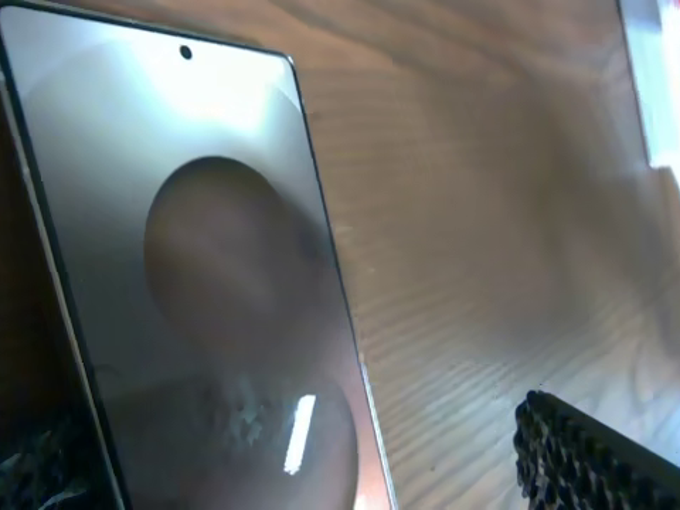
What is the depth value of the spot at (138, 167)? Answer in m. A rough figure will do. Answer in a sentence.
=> That's 0.10 metres.
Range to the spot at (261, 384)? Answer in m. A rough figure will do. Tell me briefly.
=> Depth: 0.11 metres.
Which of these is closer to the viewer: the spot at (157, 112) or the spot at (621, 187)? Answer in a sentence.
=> The spot at (157, 112) is closest.
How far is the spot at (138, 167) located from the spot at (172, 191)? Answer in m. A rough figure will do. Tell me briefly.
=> Approximately 0.01 metres.
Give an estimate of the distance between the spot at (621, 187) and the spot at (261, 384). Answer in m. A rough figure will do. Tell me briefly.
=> 0.33 metres or so.
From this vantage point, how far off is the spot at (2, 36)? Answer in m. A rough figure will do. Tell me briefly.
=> Maybe 0.08 metres.
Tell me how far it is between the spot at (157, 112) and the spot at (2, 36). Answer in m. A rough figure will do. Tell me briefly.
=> About 0.03 metres.
